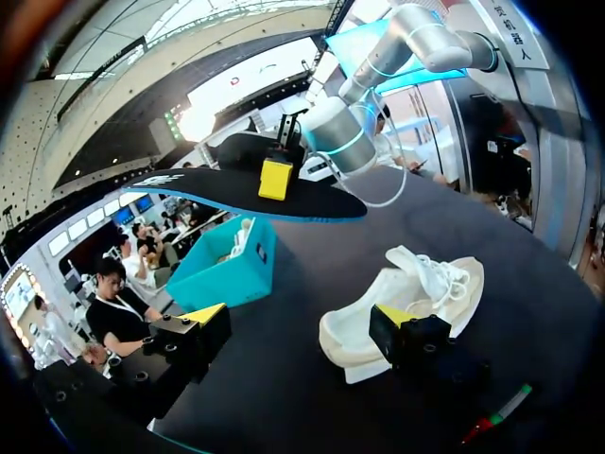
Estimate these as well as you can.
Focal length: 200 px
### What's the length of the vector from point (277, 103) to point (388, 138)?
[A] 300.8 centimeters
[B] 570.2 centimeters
B

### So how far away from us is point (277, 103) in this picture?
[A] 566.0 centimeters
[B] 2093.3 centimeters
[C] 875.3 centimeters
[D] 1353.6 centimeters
A

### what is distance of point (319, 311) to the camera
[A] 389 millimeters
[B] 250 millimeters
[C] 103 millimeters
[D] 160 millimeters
A

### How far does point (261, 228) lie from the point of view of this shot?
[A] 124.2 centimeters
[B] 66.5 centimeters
B

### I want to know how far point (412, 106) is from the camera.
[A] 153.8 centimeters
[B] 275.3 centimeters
B

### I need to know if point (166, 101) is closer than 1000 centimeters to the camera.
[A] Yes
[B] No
A

